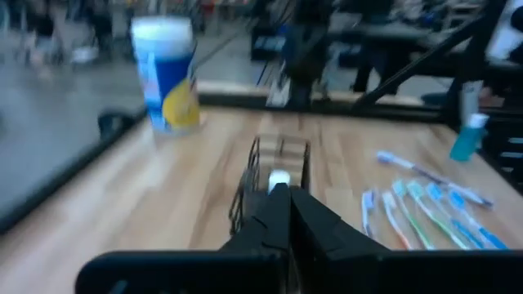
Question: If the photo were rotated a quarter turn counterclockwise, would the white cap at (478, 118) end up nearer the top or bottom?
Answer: top

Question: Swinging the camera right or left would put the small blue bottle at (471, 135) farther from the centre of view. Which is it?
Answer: left

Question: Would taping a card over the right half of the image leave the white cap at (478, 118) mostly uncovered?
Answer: no

